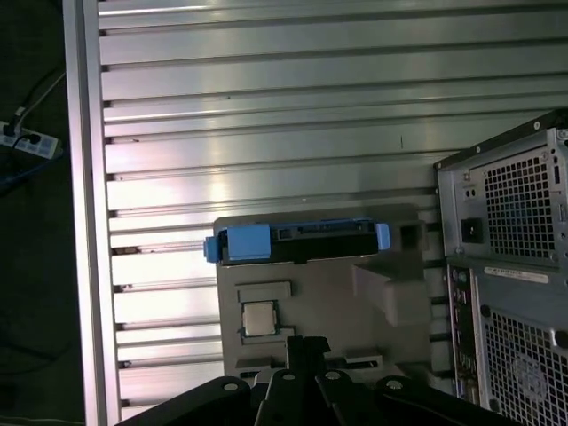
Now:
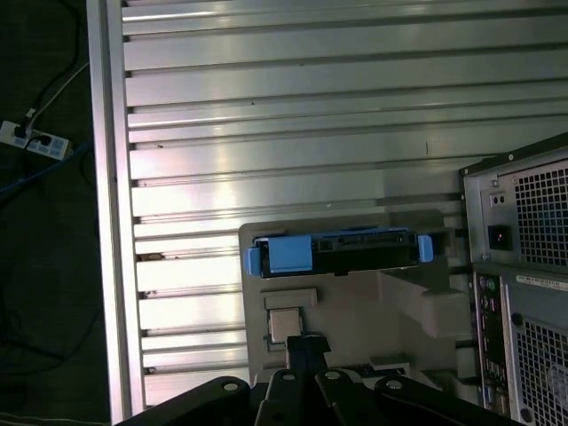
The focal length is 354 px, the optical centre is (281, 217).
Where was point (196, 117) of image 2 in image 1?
[172, 111]
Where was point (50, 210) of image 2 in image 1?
[39, 209]
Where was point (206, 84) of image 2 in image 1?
[182, 79]
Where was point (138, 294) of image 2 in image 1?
[114, 287]
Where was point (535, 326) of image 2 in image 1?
[501, 316]
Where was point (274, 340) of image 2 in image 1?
[248, 333]
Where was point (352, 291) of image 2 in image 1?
[327, 284]
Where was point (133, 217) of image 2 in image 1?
[108, 211]
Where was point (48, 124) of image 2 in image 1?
[37, 123]
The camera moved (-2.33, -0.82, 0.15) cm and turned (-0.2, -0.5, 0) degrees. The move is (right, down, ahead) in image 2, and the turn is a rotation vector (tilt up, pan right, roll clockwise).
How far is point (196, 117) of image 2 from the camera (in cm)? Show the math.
In image 1: (172, 111)
Lens distortion: small
With the camera's turn undone = (172, 111) rotated by (0.2, 0.5, 0) degrees = (175, 110)
Disparity in x = 175 - 196 = -21 px
Pixels from centre = 175 - 281 = -106 px
Depth = (focal length · move right - pixels from centre · move ahead) / disparity = (354 · (-2.33) - (-106) · 0.15) / (-21) = (-824.82 - (-15.9)) / (-21) = -808.92 / (-21) = 38.5 cm
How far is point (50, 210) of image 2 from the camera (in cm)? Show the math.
In image 1: (39, 209)
Lens distortion: small
With the camera's turn undone = (39, 209) rotated by (0.2, 0.5, 0) degrees = (43, 208)
Disparity in x = 43 - 50 = -7 px, too small to triangulate
Depth by eye ≈ 119.5 cm
